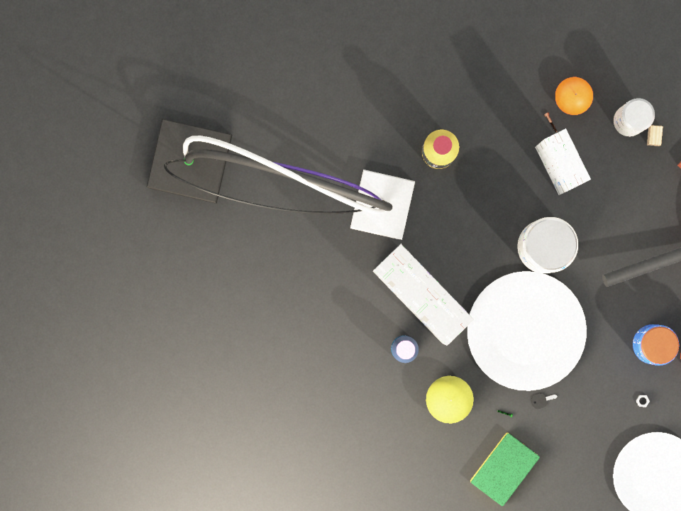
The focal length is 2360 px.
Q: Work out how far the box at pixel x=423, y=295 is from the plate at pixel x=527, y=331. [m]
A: 0.28 m
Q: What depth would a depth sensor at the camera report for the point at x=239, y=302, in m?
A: 3.95 m
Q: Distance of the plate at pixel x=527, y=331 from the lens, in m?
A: 3.94 m
